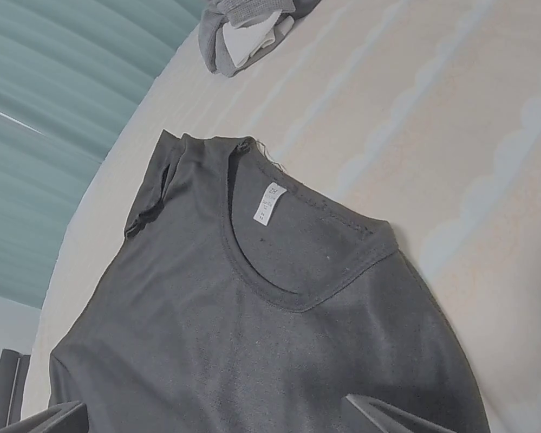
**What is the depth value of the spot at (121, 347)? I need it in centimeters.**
26.5 centimeters

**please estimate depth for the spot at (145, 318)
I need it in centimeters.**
25.7 centimeters

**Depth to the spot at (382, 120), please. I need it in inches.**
7.3 inches

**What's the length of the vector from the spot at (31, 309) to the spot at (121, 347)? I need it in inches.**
107.4 inches

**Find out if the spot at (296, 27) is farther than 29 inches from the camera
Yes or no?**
No

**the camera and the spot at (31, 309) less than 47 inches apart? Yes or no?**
No

